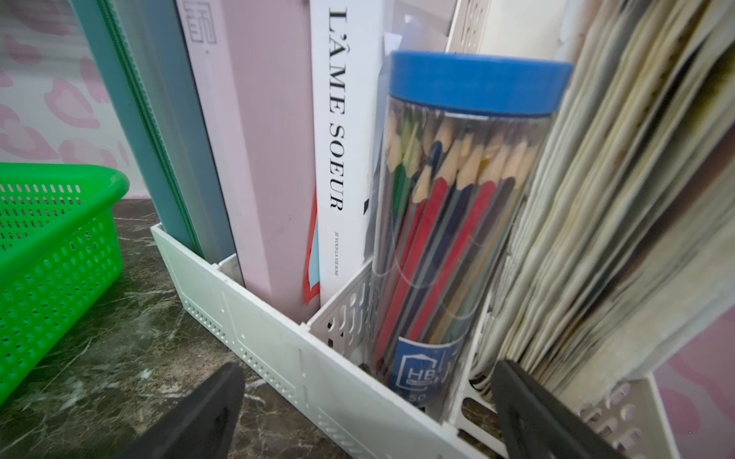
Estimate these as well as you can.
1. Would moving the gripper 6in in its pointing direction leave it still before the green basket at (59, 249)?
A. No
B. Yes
A.
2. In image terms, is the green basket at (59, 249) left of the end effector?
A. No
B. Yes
B.
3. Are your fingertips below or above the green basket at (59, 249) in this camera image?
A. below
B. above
A.
